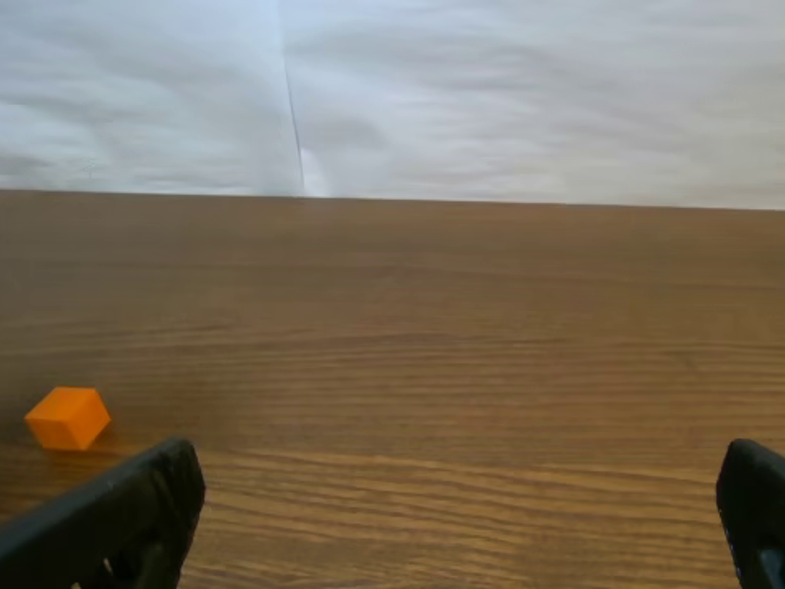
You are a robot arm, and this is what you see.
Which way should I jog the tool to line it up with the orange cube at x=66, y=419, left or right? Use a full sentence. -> With respect to the fingers, the orange cube at x=66, y=419 is located on the left.
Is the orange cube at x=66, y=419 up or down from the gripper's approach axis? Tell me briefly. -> The gripper should go down.
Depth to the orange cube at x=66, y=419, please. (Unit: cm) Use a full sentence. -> The orange cube at x=66, y=419 appears at a camera distance of 30.5 cm.
